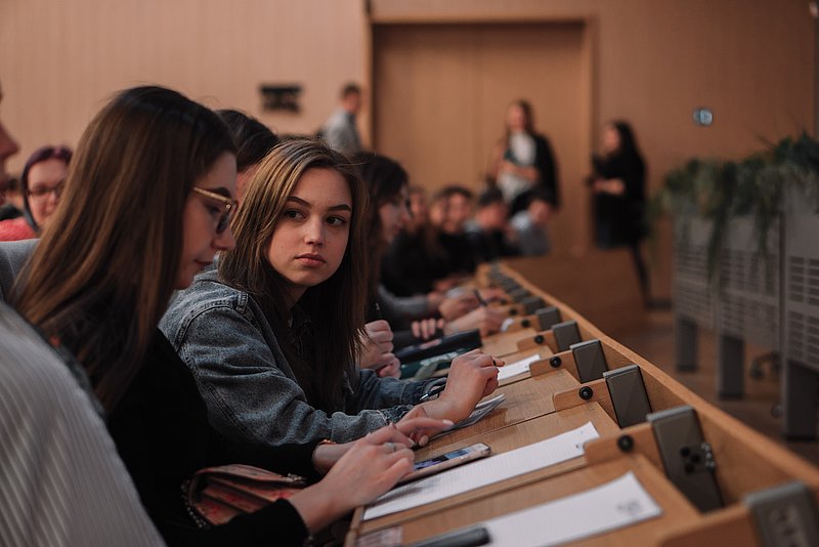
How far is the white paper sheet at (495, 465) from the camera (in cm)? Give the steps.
Edges: (363, 515), (598, 435)
Actual span ≈ 40.1 cm
Span in pixels = √((598 - 363)² + (515 - 435)²) = 248 px
Focal length ≈ 970 px
Depth = focal length · actual span / span in pixels = 970 · 40.1 / 248 = 156.8 cm
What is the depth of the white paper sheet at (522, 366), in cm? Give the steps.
Edges: (497, 375), (540, 359)
Actual span ≈ 11.7 cm
Span in pixels = √((540 - 497)² + (375 - 359)²) = 46 px
Depth = focal length · actual span / span in pixels = 970 · 11.7 / 46 = 246.7 cm
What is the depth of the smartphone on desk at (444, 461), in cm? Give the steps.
Edges: (400, 482), (491, 453)
Actual span ≈ 16.7 cm
Span in pixels = √((491 - 400)² + (482 - 453)²) = 96 px
Depth = focal length · actual span / span in pixels = 970 · 16.7 / 96 = 168.7 cm
